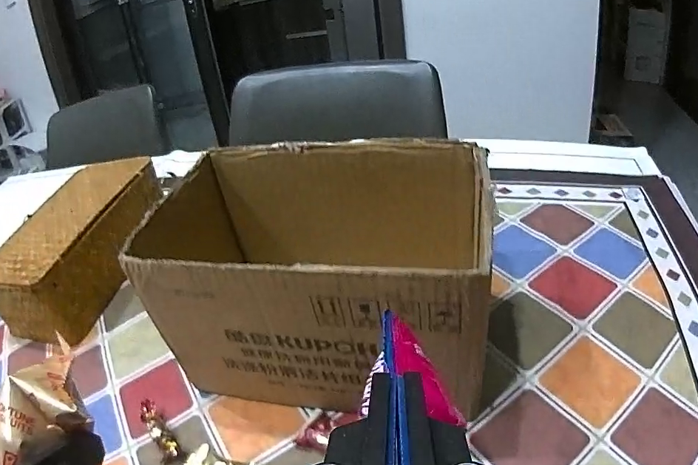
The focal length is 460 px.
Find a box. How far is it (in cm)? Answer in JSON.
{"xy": [266, 270], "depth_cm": 23.3}
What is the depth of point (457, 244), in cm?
38.3
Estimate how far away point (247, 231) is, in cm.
40.8
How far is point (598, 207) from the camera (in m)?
0.508
